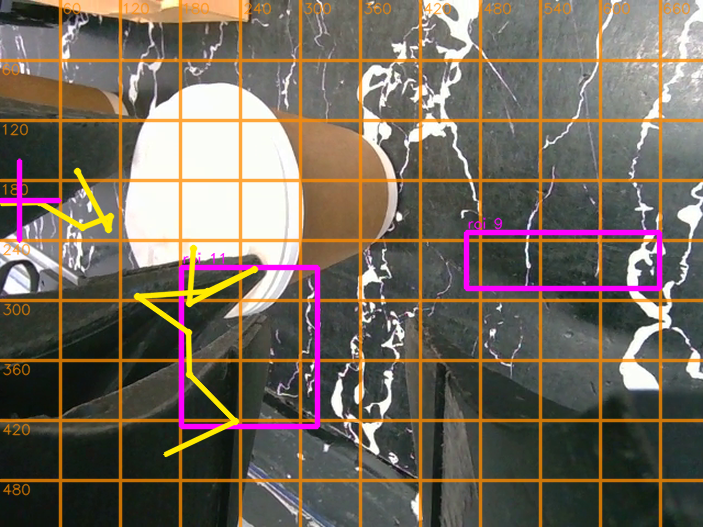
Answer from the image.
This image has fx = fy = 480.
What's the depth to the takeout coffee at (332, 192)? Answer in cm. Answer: ~18.6 cm
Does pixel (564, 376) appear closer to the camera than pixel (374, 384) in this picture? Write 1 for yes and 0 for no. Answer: 1
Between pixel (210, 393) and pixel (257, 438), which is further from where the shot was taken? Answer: Pixel (257, 438)
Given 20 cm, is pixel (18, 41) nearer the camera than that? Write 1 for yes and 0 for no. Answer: 0
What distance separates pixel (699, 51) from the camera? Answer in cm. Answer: ~15.9 cm
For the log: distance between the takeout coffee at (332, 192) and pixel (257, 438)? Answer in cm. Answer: ~24.4 cm
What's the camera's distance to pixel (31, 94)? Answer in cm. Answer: ~31.4 cm
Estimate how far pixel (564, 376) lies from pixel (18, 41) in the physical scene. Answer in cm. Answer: ~54.8 cm
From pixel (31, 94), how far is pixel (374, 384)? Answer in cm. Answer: ~29.1 cm
